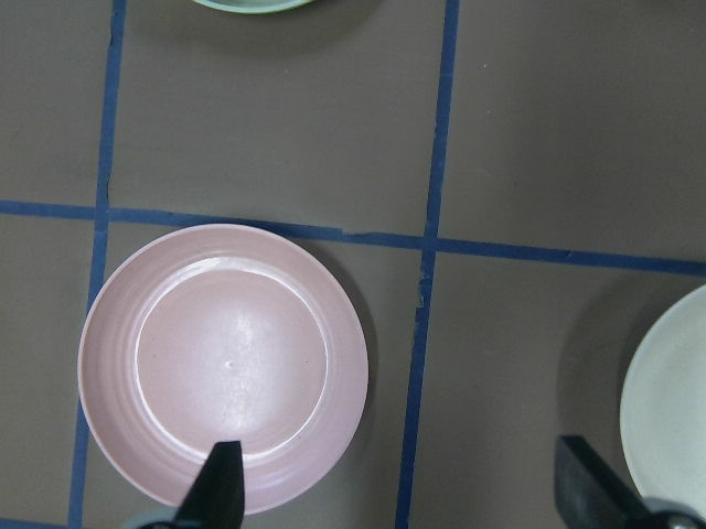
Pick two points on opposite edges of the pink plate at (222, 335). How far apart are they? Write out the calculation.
Actual size ≈ 20.4 cm
Edges: (79, 350), (366, 383)
Apparent size = √((366 - 79)² + (383 - 350)²) = 289 px
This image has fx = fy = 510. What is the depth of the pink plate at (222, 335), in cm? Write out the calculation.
Distance from the camera = focal length × actual size / apparent size = 510 × 20.4 / 289 = 36.0 cm
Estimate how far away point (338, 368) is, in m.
0.375
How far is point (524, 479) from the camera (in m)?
0.380
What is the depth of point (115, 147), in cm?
37.9
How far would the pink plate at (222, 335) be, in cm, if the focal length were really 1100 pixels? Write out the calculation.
Distance from the camera = focal length × actual size / apparent size = 1100 × 20.4 / 289 = 77.6 cm
